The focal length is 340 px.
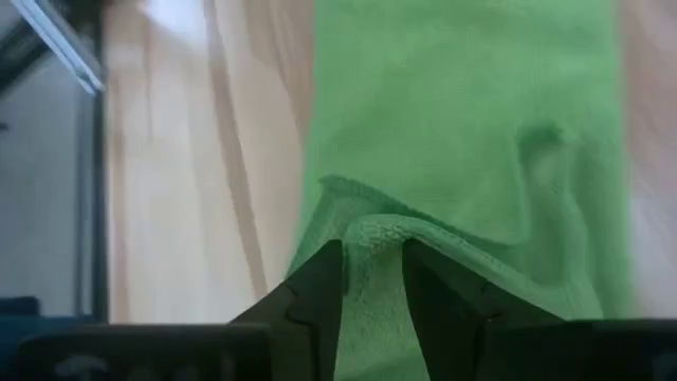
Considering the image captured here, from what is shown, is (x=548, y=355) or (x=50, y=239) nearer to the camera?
(x=548, y=355)

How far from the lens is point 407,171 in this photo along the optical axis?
0.18 metres

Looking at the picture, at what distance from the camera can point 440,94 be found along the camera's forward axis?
0.18m

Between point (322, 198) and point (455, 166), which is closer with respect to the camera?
point (455, 166)

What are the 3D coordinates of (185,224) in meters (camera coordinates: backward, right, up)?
(-0.239, -0.107, -0.023)

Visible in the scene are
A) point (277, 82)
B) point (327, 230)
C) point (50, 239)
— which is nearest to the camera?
point (327, 230)

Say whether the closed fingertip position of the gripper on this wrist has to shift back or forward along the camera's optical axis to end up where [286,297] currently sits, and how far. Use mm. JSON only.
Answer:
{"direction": "back", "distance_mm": 43}

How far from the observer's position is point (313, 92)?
215 millimetres

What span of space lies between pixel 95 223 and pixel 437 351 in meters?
0.31

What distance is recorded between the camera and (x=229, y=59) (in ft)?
0.86

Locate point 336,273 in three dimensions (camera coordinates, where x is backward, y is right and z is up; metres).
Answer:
(-0.080, 0.000, -0.019)

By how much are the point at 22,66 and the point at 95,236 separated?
0.30 metres

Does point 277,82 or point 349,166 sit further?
point 277,82

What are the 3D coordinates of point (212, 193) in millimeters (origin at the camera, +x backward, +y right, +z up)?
(-236, -87, -1)

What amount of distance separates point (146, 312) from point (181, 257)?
0.151ft

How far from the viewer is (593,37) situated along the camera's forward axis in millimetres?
156

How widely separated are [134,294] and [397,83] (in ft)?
0.75

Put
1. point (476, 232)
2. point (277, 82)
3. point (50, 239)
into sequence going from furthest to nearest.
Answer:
point (50, 239) > point (277, 82) > point (476, 232)

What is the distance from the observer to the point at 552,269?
0.458 ft

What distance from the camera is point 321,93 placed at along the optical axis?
8.30 inches

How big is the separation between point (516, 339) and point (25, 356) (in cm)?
6.0

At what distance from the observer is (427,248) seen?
0.316 feet

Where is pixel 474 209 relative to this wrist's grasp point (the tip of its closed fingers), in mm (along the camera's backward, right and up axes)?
(-49, 52, 11)

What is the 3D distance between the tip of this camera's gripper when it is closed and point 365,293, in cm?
6.9

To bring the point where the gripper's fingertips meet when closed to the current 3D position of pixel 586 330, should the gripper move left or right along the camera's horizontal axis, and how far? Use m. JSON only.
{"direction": "right", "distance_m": 0.017}

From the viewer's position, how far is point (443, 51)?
18.4 cm

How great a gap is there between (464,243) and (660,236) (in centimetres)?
7.1
